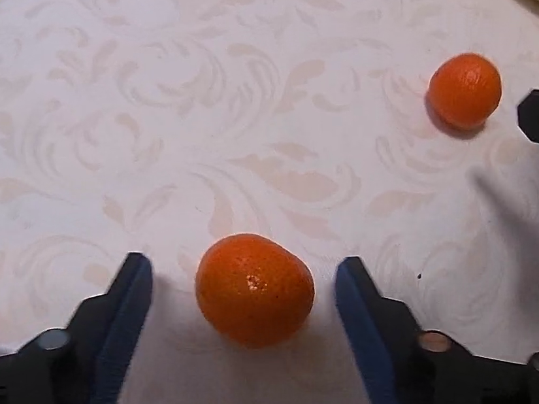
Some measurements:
Q1. gripper aperture needed for the large orange at pixel [253, 289]?
A1. 36 mm

Q2. Which one is more distant from the lens: the bright orange round orange at pixel [464, 95] or the large orange at pixel [253, 289]?
A2. the bright orange round orange

